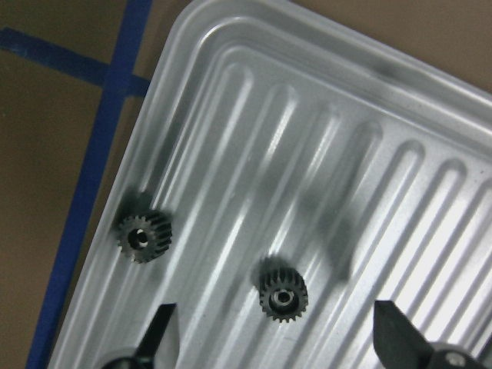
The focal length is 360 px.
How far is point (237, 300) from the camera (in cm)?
17.0
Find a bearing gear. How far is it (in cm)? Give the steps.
Position in the image: (282, 286)
Endpoints: (284, 267), (284, 319)
Apparent span = 319 − 267 = 52 px
Physical span ≈ 2.2 cm
Distance = focal length × physical span / apparent span = 360 × 2.2 / 52 = 15.2 cm
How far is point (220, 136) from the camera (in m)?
0.15
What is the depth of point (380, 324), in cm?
14.0
